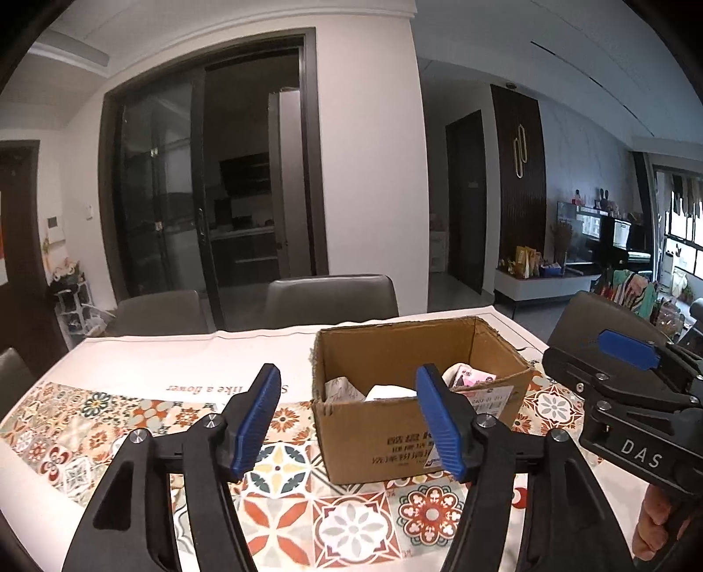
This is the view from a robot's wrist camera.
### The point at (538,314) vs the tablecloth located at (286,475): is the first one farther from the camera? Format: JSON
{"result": true}

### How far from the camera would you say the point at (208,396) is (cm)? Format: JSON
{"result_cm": 44}

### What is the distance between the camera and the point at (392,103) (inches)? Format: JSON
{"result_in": 47}

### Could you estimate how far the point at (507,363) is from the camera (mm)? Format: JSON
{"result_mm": 280}

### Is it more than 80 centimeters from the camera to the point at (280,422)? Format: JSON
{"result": false}

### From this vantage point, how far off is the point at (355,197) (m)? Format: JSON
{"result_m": 1.37}

